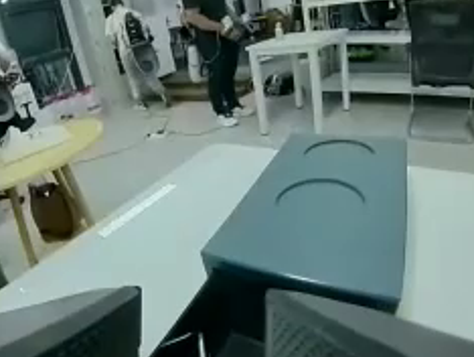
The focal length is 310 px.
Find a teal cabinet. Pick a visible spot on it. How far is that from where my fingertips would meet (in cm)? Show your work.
Where the fingertips would meet: pixel (185, 292), depth ≈ 10.7 cm
Teal cabinet: pixel (314, 216), depth ≈ 25.3 cm
Ahead = object depth - fingertip depth = 25.3 - 10.7 = 14.6 cm
Right of the fingertips ≈ 10.3 cm
Down from the fingertips ≈ 0.6 cm
Straight-line distance = sqrt(ahead^2 + right^2 + down^2) = sqrt(14.6^2 + 10.3^2 + 0.6^2) = 17.9 cm
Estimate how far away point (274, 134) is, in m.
2.624
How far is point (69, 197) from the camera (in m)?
1.304
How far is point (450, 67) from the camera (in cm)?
171.3
